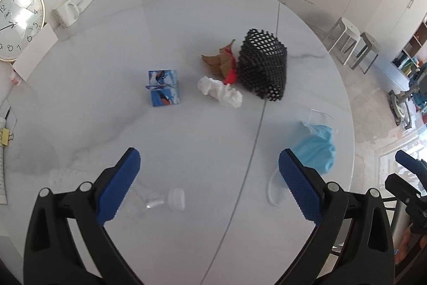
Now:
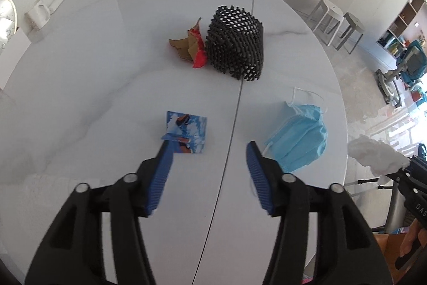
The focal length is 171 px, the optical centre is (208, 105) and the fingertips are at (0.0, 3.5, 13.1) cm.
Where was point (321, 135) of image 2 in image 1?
[330, 153]
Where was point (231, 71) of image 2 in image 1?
[257, 90]
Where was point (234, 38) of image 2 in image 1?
[263, 61]
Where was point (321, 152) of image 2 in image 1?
[329, 168]
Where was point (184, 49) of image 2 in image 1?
[215, 66]
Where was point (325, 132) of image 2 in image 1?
[333, 151]
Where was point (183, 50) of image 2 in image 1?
[215, 66]
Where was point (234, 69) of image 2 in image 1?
[259, 88]
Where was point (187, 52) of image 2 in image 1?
[219, 69]
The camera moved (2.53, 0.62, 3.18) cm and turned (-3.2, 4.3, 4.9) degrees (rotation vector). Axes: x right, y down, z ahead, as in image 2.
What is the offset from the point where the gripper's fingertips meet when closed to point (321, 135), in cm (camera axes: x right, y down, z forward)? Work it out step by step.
In image 1: (330, 153)
Lens distortion: too large to triangulate
Depth ≈ 18.7 cm
Right of the camera ≈ 14.8 cm
Down from the camera ≈ 4.0 cm
From the fingertips = (right, down, depth) - fingertips = (14.8, 4.0, 18.7) - (0.0, 3.5, 13.1) = (14.8, 0.5, 5.6) cm
Between the fingers? no
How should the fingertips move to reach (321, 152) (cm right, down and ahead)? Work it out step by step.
In image 1: (329, 168)
Lens distortion: too large to triangulate
Depth ≈ 19.6 cm
Right of the camera ≈ 15.8 cm
Down from the camera ≈ 6.7 cm
From the fingertips = (right, down, depth) - fingertips = (15.8, 6.7, 19.6) - (0.0, 3.5, 13.1) = (15.8, 3.2, 6.5) cm
Between the fingers? no
